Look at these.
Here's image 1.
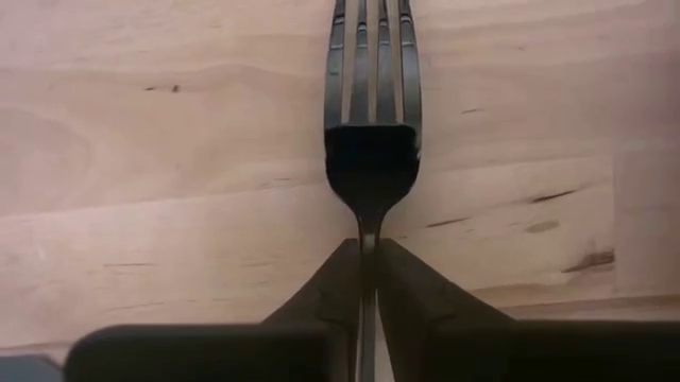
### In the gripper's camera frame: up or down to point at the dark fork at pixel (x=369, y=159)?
up

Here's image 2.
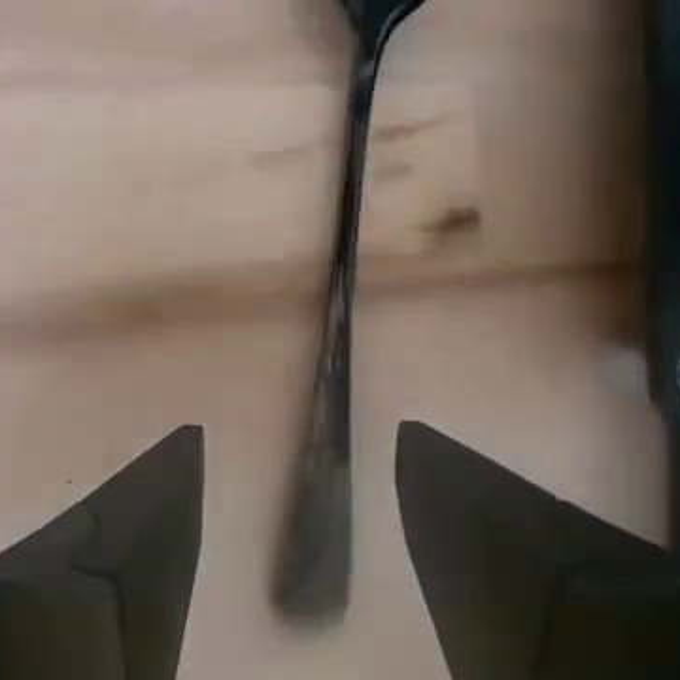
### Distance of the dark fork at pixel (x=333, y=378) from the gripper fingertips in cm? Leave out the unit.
4.0

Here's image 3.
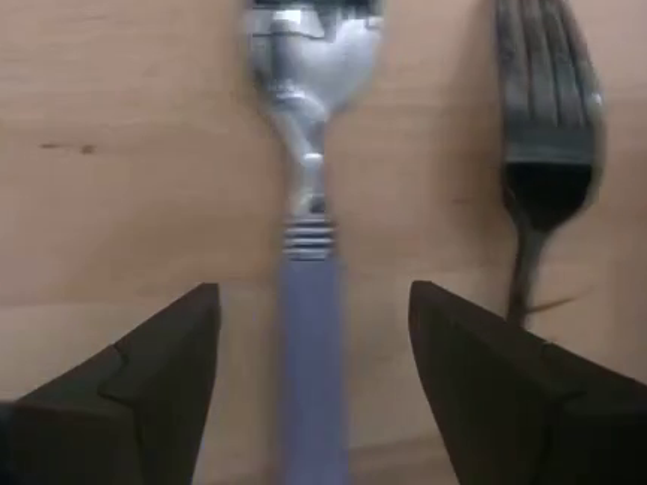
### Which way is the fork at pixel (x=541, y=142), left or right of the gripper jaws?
right

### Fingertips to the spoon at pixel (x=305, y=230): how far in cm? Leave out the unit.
1.6

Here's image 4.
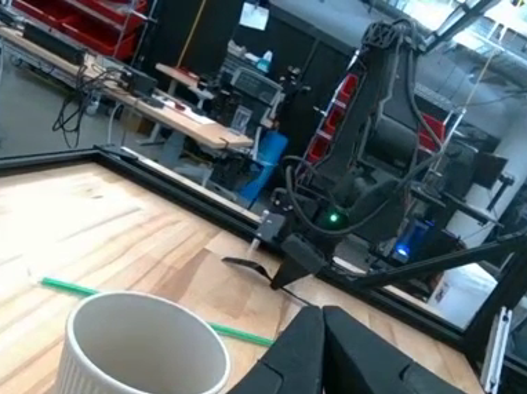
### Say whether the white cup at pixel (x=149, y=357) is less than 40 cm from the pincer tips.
Yes

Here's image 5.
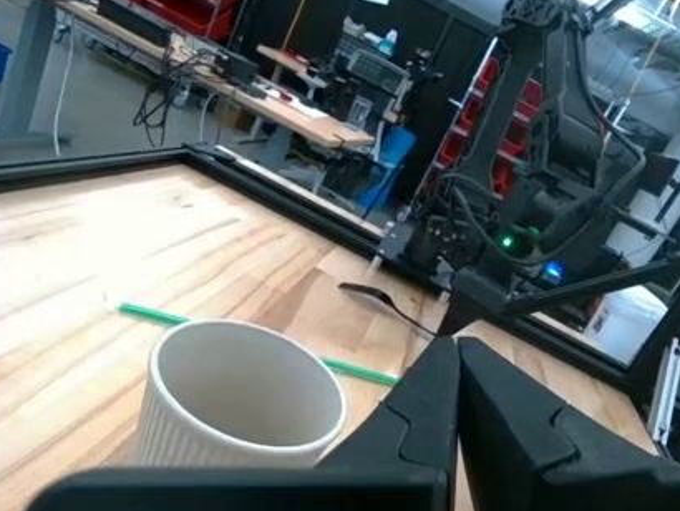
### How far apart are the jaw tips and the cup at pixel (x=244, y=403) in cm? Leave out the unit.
18.2

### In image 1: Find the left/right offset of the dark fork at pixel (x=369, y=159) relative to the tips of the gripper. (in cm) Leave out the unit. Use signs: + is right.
-0.2

